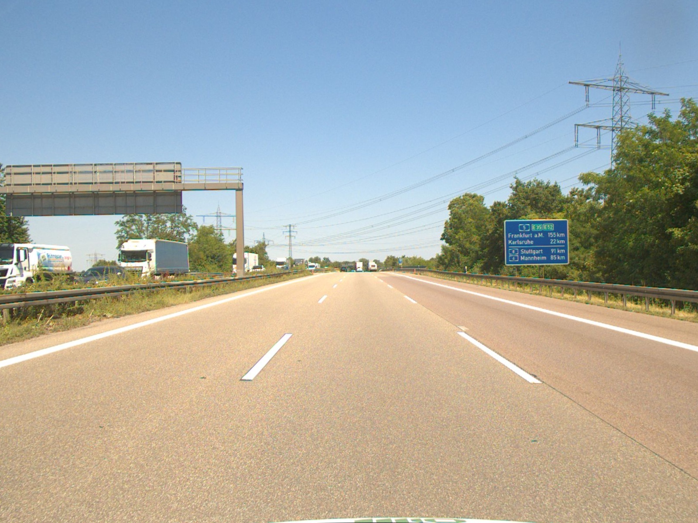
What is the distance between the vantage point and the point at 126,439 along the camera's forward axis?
20.2ft

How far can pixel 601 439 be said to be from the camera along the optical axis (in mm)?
6047

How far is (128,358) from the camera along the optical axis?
450 inches

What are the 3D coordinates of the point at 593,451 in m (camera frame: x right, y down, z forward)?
(2.00, 1.48, 5.68)

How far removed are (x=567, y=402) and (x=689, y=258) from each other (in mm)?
23596

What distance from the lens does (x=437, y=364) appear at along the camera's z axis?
10.6 metres

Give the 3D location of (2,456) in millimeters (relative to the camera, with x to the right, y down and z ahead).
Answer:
(-2724, 1463, 5657)

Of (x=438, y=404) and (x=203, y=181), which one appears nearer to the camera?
(x=438, y=404)

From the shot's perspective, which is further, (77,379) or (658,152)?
(658,152)

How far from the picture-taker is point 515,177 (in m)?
64.7

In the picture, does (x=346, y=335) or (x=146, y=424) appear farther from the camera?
(x=346, y=335)

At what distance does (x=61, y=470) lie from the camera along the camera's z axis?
5.29m

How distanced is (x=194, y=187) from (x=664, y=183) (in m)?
31.8

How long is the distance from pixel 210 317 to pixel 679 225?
2195 cm

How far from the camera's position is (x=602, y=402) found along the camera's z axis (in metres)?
7.69

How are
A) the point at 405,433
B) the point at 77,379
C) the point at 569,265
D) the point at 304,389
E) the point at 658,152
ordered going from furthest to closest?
the point at 569,265 > the point at 658,152 > the point at 77,379 > the point at 304,389 > the point at 405,433

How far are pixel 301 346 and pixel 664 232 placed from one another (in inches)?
961

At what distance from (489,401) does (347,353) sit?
14.7 ft

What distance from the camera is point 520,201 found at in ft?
205

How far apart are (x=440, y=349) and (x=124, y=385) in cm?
567

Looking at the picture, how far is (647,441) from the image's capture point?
20.0 ft

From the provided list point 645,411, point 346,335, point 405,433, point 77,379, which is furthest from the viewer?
point 346,335

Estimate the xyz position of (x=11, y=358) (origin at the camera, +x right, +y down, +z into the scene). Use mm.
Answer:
(-5393, 1480, 11466)
